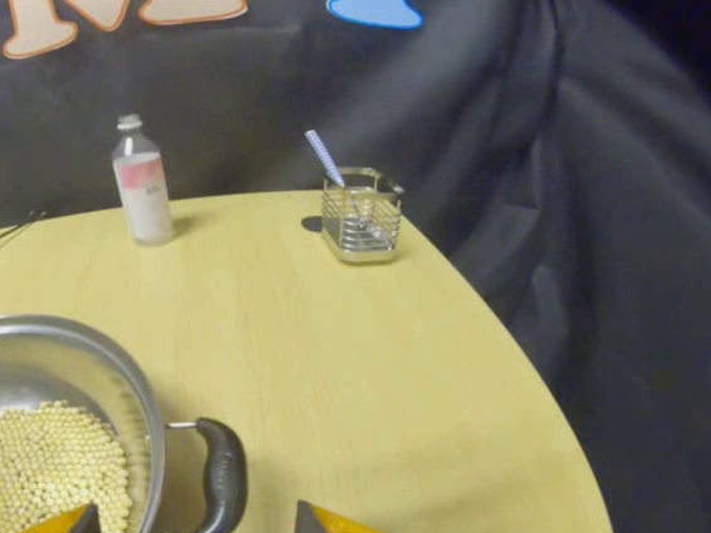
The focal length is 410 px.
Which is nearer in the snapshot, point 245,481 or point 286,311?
point 245,481

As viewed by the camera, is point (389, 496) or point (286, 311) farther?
point (286, 311)

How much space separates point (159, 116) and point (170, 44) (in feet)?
0.459

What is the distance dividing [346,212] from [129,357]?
0.999ft

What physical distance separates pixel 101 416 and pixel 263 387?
0.127 metres

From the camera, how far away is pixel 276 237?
20.66 inches

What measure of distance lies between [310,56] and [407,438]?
57.7cm

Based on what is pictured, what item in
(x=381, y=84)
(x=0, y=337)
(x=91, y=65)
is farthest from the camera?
(x=381, y=84)

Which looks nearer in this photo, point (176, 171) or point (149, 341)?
point (149, 341)

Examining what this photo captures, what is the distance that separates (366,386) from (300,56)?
527 millimetres

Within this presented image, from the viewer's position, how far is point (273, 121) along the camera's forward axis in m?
0.601

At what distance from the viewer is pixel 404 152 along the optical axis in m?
0.687

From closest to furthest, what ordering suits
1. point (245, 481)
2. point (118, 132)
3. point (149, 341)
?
point (245, 481), point (149, 341), point (118, 132)

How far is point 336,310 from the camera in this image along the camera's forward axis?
397 millimetres

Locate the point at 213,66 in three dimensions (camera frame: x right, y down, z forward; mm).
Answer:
(-168, -349, 516)

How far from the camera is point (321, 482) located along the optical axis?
0.228 m

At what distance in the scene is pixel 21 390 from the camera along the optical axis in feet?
0.711

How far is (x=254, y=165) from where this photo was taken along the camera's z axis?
63.9cm

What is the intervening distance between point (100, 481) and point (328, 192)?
42.2 cm

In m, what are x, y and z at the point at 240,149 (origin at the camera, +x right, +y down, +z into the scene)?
(-0.166, -0.219, 0.614)

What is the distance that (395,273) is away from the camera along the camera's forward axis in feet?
1.552

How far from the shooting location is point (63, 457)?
0.193m

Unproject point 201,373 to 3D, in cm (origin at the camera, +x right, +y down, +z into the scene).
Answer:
(-12.2, 9.8, 29.7)
